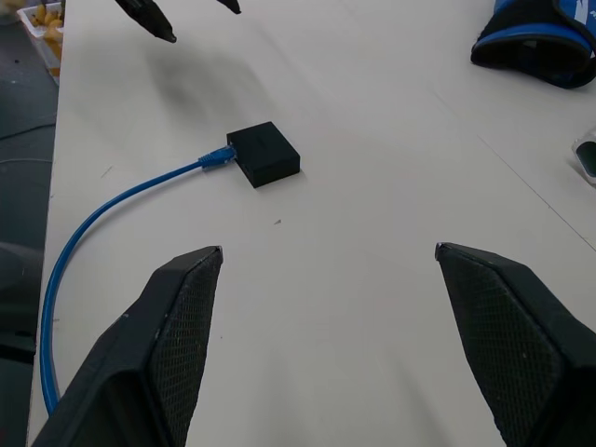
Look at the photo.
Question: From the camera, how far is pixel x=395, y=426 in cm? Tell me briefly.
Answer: Along the camera's viewing axis, pixel x=395, y=426 is 19.8 cm out.

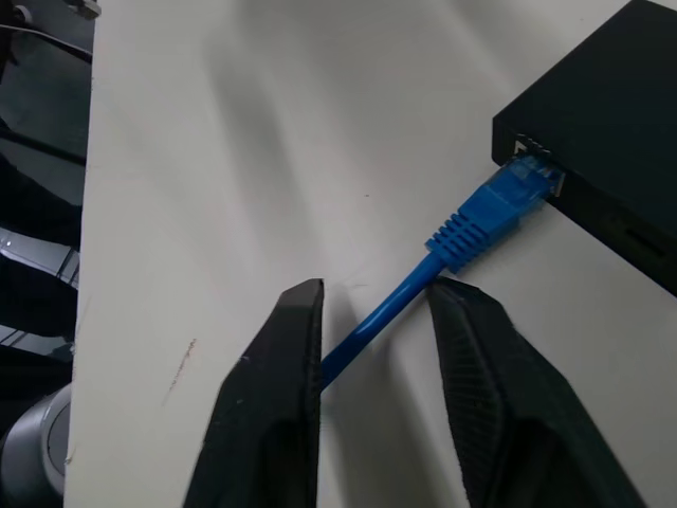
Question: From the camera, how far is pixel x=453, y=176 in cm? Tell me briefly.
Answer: Along the camera's viewing axis, pixel x=453, y=176 is 11.5 cm out.

